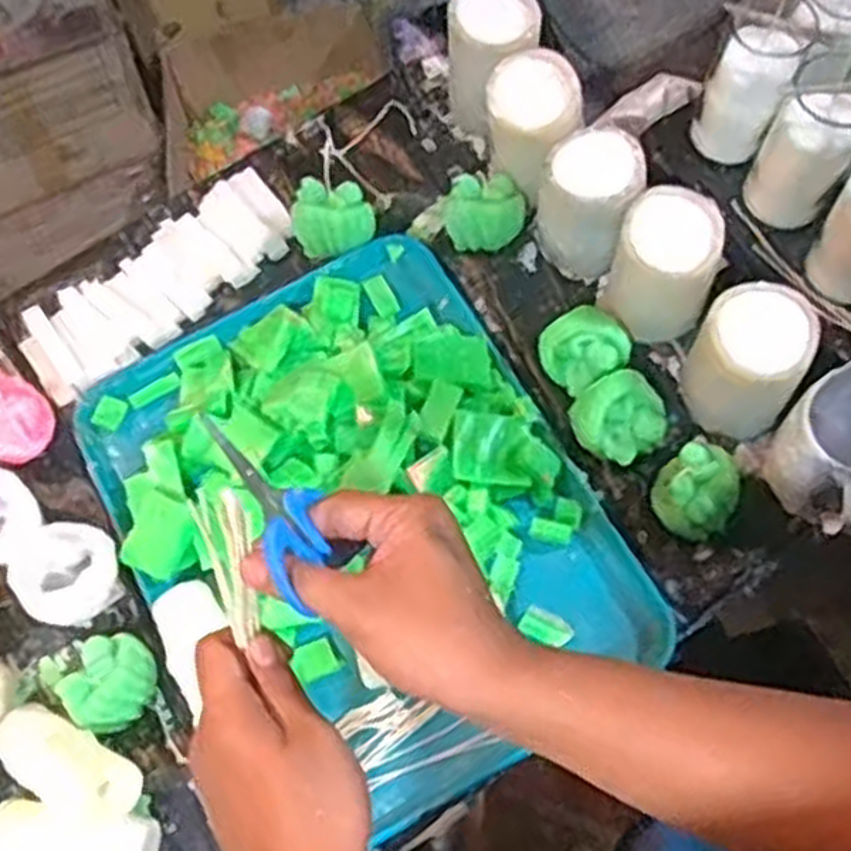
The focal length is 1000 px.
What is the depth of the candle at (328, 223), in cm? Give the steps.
Opposite edges: (291, 218), (376, 218)
True span ≈ 7.5 cm
Span in the image = 376 - 291 = 85 px
Depth = focal length × true span / span in the image = 1000 × 7.5 / 85 = 88.2 cm
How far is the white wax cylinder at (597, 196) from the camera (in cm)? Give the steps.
Opposite edges: (624, 131), (559, 272)
True span ≈ 13.1 cm
Span in the image = √((624 - 559)² + (272 - 131)²) = 155 px
Depth = focal length × true span / span in the image = 1000 × 13.1 / 155 = 84.5 cm
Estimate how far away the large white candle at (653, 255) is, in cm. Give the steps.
Opposite edges: (691, 190), (637, 342)
True span ≈ 13.1 cm
Span in the image = √((691 - 637)² + (342 - 190)²) = 161 px
Depth = focal length × true span / span in the image = 1000 × 13.1 / 161 = 81.4 cm
